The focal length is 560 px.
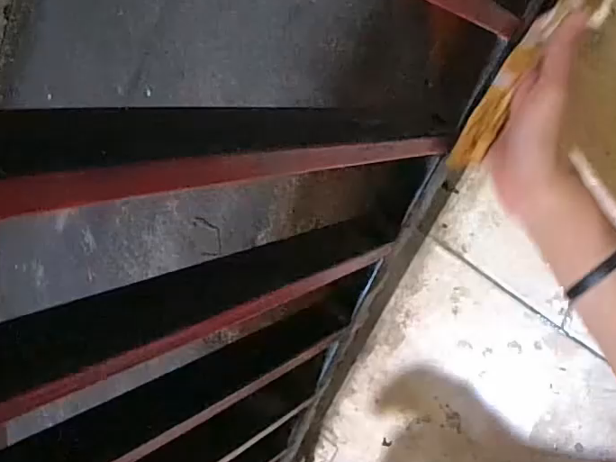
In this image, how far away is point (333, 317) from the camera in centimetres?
49.2

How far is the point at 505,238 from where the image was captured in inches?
19.00

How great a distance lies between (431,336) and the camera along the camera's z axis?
546 mm

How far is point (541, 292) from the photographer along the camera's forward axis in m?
0.471

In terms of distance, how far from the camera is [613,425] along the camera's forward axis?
17.61 inches

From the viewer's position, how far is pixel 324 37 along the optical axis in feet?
2.288

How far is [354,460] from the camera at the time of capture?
2.119ft

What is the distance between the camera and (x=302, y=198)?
28.80 inches
